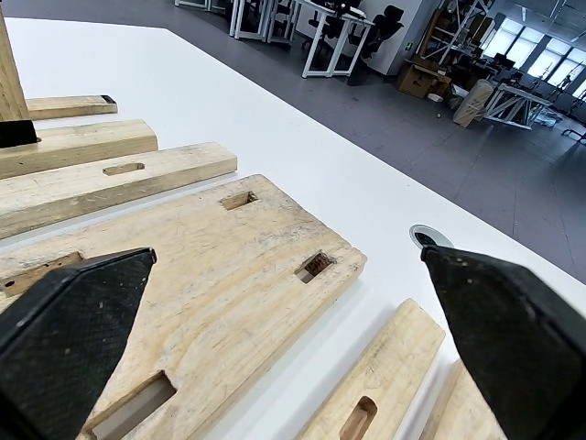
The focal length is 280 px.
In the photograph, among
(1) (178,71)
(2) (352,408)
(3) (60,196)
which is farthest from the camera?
(1) (178,71)

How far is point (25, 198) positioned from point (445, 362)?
12.62 inches

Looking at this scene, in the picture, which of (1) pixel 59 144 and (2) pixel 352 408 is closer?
(2) pixel 352 408

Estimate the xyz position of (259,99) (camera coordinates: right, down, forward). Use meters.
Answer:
(-0.051, -0.237, 0.477)

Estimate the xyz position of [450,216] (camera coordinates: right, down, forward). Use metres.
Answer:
(0.222, -0.029, 0.382)

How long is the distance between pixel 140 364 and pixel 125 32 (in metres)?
0.635

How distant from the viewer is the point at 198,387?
13.2 cm

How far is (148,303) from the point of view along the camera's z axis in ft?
0.504

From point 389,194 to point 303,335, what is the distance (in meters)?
0.255

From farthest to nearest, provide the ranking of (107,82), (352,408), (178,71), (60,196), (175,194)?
(178,71)
(107,82)
(175,194)
(60,196)
(352,408)

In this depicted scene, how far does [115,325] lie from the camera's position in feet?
0.242

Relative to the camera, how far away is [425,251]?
0.090 meters

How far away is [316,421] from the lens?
0.142 meters

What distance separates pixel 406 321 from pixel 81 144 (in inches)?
11.93

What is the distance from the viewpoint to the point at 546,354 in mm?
49

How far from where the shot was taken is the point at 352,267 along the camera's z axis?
0.221 meters

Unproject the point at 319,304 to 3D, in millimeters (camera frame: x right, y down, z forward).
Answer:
(20, 45, 187)

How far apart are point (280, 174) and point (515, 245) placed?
0.331 metres

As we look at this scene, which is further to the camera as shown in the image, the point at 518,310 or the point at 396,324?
the point at 396,324

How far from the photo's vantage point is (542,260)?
0.366 m

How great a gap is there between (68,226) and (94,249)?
0.183ft

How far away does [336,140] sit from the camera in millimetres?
451

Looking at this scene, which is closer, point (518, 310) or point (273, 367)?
point (518, 310)
